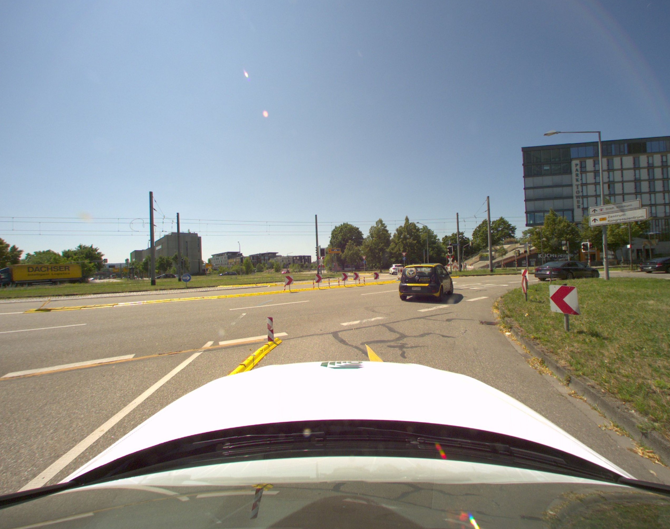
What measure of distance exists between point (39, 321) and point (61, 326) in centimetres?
189

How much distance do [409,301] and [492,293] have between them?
461 cm

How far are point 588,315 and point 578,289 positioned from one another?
22.3ft

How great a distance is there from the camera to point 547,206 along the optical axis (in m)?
61.0

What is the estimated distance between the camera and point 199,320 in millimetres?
7562

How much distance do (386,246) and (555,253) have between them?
32.9 metres

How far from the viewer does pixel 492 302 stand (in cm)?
820

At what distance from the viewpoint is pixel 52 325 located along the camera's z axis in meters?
7.74

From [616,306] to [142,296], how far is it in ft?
67.9

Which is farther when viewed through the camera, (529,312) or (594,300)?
(594,300)

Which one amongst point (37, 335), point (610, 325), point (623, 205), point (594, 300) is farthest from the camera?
point (623, 205)

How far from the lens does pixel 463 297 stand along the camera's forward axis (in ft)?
34.8

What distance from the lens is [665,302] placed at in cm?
770

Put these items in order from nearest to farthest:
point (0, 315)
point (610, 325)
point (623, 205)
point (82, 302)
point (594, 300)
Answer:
point (610, 325), point (594, 300), point (0, 315), point (82, 302), point (623, 205)

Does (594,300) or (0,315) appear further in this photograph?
(0,315)

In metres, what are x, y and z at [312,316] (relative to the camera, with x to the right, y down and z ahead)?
(-0.66, 1.54, 7.68)

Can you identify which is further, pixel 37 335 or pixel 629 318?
pixel 37 335

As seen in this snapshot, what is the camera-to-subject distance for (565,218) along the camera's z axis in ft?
154

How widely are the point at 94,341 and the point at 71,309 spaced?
706cm

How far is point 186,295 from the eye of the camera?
1462 cm

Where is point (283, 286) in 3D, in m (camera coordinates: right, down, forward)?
(-3.81, 1.57, 18.92)

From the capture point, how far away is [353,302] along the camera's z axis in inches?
402

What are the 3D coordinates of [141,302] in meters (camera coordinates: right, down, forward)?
(-9.26, 1.79, 12.39)
